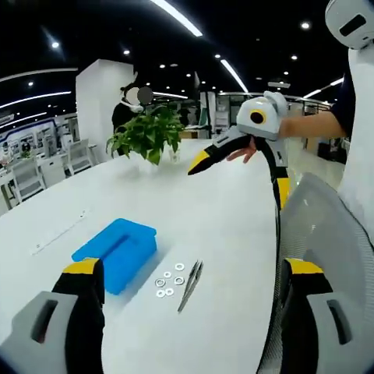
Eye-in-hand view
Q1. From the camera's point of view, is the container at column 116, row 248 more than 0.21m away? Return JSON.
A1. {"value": true}

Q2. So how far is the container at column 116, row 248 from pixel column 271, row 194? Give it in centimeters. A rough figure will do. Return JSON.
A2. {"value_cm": 65}

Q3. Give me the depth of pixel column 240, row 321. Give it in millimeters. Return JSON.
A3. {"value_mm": 189}

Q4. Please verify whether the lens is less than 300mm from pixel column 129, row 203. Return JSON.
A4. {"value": false}

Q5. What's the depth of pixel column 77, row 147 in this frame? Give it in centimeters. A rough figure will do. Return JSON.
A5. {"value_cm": 231}

